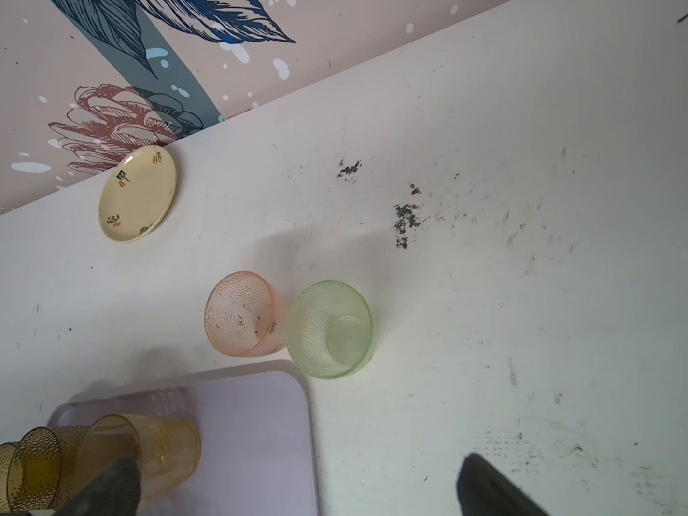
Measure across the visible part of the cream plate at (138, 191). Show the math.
Real size ~ 15.0 cm
Edge pixels: (115, 240), (161, 147)
Apparent size = sqrt((161 - 115)**2 + (240 - 147)**2) = 104 px
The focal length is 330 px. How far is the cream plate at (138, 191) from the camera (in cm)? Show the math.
Depth = focal length * real size / apparent size = 330 * 15.0 / 104 = 47.6 cm
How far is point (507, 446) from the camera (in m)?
0.260
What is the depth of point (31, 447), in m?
0.337
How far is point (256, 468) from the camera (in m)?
0.329
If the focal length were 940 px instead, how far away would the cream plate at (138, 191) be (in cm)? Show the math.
Depth = focal length * real size / apparent size = 940 * 15.0 / 104 = 135.6 cm
